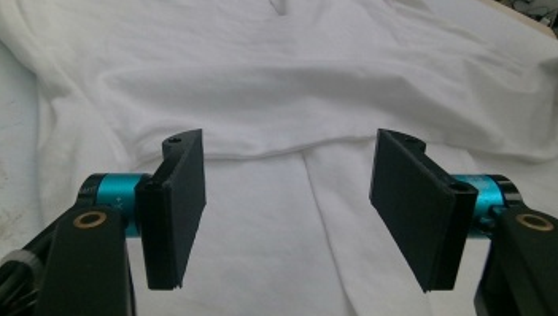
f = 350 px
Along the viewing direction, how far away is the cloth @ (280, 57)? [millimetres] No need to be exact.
The camera's distance to the cloth @ (280, 57) comes out to 284 millimetres.
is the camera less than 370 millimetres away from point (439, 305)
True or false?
true
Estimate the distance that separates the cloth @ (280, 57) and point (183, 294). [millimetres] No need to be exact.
The 3D distance between the cloth @ (280, 57) and point (183, 294) comes to 201 millimetres.
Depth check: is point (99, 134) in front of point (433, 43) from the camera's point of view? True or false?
true
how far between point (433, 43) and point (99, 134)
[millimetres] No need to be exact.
The Euclidean distance from point (433, 43) to point (99, 134) measures 340 millimetres.
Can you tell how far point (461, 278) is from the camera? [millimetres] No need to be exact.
In camera coordinates, point (461, 278) has a depth of 191 millimetres.
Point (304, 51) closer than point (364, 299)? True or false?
false
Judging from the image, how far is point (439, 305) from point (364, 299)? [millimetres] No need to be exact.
In the real scene, point (439, 305) and point (364, 299) are separated by 41 millimetres, point to point.
